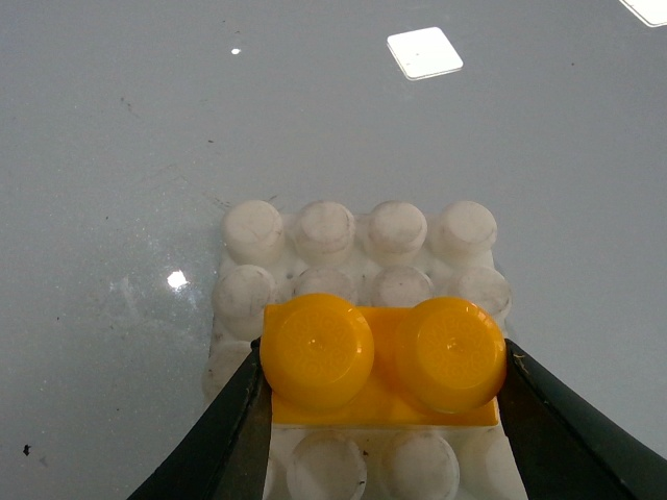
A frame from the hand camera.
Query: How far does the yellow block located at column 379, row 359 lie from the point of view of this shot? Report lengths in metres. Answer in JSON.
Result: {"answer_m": 0.098}
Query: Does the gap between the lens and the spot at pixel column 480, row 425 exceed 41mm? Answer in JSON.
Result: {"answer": true}
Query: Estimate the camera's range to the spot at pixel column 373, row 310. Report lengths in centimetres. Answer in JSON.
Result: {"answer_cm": 10.3}
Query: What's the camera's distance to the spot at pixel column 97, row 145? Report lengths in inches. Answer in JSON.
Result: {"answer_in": 9.0}
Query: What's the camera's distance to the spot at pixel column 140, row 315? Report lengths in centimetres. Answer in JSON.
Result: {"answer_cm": 18.6}
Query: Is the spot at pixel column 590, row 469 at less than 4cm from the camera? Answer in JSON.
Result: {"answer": false}
